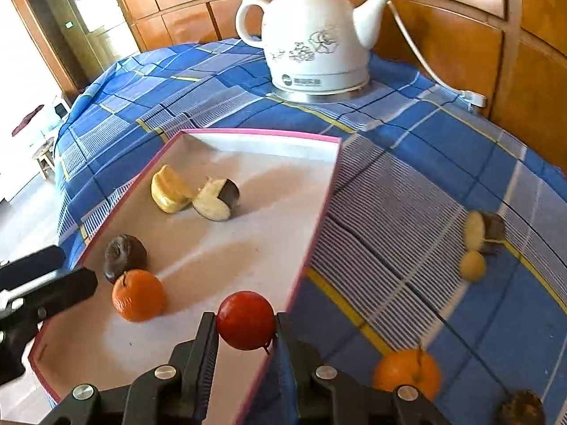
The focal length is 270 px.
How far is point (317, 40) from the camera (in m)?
0.248
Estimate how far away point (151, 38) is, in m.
0.992
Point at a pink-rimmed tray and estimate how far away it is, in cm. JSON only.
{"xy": [202, 260], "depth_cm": 22.0}
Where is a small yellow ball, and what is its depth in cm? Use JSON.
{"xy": [471, 269], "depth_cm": 15.0}
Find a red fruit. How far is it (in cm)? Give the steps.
Position in the image: (246, 317)
Endpoints: (245, 290), (245, 350)
Apparent size = 350 − 290 = 60 px
True size ≈ 2.5 cm
Depth = focal length × true size / apparent size = 270 × 2.5 / 60 = 11.2 cm
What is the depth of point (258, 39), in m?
0.350
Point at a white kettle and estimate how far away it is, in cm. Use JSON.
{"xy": [316, 41], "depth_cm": 25.0}
